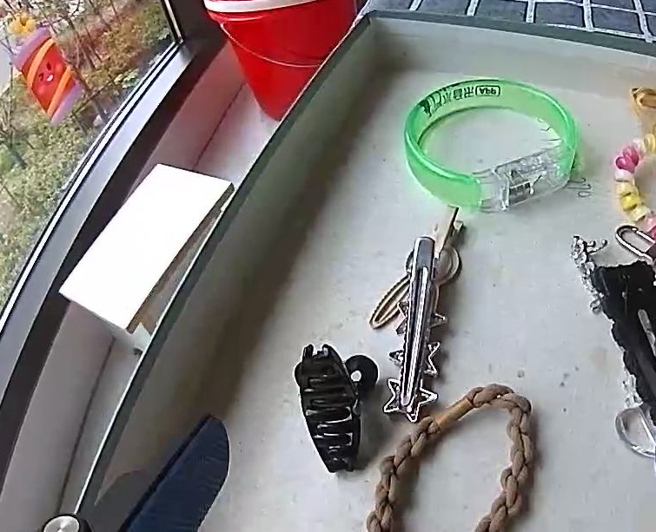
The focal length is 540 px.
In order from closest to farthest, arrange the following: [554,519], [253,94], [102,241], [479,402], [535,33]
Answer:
[554,519] < [479,402] < [535,33] < [102,241] < [253,94]

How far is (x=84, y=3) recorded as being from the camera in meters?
0.86

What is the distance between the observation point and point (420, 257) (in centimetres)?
19.4

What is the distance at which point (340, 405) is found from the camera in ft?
0.50

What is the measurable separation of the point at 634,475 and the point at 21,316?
861 mm

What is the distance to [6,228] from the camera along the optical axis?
0.78 meters

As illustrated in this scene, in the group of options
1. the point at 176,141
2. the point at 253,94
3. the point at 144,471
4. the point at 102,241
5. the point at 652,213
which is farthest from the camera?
the point at 253,94

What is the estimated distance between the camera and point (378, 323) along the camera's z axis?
18.7 centimetres

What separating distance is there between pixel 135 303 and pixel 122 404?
60.5 cm

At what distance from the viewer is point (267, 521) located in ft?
0.51

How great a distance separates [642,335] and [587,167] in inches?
3.61

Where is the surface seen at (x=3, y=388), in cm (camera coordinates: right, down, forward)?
(-49.7, 17.7, 68.6)

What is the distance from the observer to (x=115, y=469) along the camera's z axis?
14.9 centimetres

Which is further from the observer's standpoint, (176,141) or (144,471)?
(176,141)

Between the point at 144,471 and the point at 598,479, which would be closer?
the point at 144,471

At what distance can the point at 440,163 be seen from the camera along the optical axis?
0.23 metres

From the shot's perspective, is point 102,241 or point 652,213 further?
point 102,241

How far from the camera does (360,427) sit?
15.7 centimetres

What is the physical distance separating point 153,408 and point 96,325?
80.4 cm

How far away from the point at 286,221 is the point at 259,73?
3.162 feet

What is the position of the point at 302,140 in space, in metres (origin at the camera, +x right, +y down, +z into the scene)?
(-0.012, -0.055, 0.231)

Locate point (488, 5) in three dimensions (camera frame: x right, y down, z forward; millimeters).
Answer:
(103, -180, 325)
